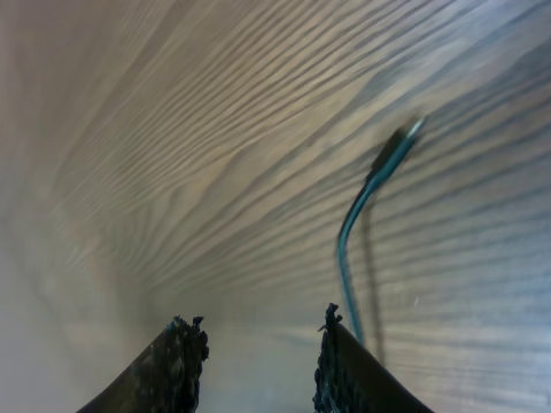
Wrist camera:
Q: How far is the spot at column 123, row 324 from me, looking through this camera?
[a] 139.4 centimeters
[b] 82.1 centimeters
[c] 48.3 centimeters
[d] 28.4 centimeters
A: c
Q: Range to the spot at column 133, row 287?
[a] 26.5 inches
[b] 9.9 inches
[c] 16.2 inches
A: c
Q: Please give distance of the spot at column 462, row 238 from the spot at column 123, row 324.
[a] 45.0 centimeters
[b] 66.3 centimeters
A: a
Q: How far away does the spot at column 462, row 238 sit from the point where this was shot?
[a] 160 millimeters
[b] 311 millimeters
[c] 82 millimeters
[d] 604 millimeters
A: a
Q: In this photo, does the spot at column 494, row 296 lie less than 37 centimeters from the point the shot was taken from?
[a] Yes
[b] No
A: a
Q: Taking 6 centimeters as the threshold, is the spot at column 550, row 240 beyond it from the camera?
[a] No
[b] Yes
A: b
